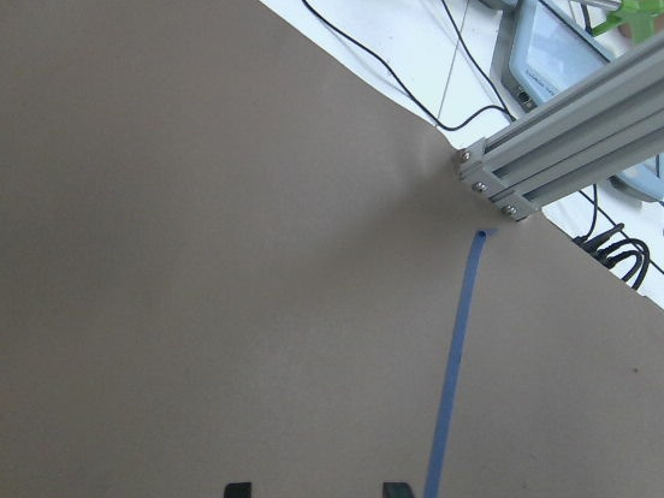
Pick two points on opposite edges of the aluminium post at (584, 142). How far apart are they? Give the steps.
True size ≈ 6.5 cm
Edges: (557, 97), (605, 178)
Apparent size = √((605 - 557)² + (178 - 97)²) = 94 px
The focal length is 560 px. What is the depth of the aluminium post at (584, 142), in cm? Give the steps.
Depth = focal length · true size / apparent size = 560 · 6.5 / 94 = 38.7 cm
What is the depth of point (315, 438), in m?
0.296
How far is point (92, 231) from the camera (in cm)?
27.9
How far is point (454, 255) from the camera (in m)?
0.402
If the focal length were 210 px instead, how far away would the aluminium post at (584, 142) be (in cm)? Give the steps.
Depth = focal length · true size / apparent size = 210 · 6.5 / 94 = 14.5 cm
